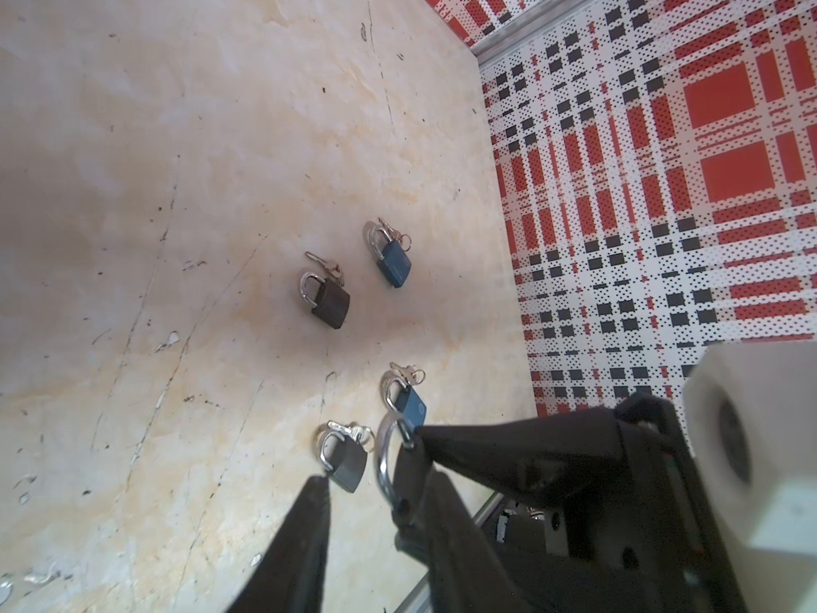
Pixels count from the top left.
Is your hand currently to the right of the printed blue padlock at column 392, row 259? True or false?
=> False.
Can you confirm whether the gripper is to the right of the black padlock at column 332, row 299? True or false?
=> True.
